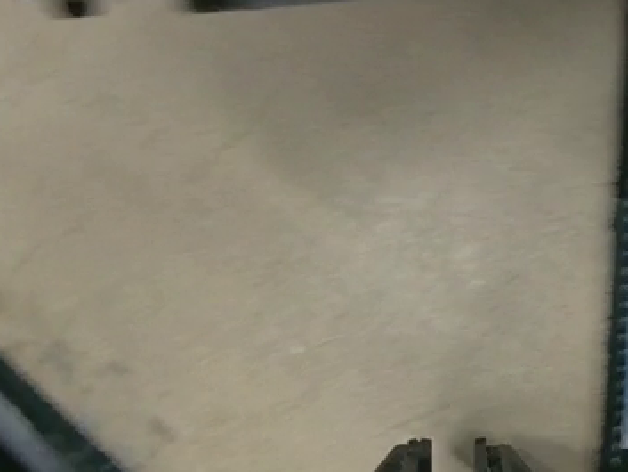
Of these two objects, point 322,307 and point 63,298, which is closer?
point 322,307

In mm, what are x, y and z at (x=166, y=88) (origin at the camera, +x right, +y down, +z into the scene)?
(-32, -33, 185)

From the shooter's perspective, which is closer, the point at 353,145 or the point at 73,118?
the point at 353,145

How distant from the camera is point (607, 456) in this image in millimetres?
140

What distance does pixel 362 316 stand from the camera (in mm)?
166

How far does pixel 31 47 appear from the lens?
205 millimetres

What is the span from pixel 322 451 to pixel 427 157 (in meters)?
0.071

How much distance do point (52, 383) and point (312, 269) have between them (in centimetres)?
9.0

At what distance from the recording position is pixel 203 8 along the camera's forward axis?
7.9 centimetres

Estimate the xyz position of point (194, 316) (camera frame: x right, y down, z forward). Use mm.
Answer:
(-27, 19, 190)

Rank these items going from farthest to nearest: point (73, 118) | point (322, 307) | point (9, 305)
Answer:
point (9, 305) > point (73, 118) > point (322, 307)

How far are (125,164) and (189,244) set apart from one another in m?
0.025

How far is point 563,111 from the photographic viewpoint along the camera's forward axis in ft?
0.451

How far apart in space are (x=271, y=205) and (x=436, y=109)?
44mm

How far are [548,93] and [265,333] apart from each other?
0.083 metres

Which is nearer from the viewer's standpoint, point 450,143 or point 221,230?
point 450,143

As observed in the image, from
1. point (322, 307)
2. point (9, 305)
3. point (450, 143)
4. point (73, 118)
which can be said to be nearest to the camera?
point (450, 143)

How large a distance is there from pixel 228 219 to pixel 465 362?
0.063 metres

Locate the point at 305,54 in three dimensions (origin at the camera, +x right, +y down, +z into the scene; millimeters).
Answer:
(-1, -37, 165)

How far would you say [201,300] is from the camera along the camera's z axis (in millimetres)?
188

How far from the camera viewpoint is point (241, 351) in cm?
18.4

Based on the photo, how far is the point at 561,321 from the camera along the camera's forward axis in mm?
142

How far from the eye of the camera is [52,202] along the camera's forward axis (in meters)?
0.209
